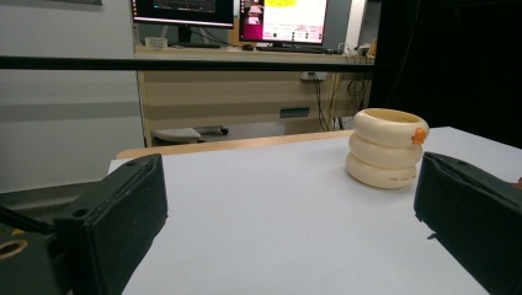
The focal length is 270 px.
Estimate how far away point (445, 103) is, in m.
1.469
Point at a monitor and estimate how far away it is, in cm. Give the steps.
Pixel: (280, 22)
Opposite edges: (240, 23), (324, 23)
Size in the image = 324 − 240 = 84 px
Physical size ≈ 59.7 cm
Distance from the camera = focal length × physical size / size in the image = 270 × 59.7 / 84 = 191.9 cm
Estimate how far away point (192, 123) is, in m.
1.532
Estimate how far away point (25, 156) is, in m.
1.240
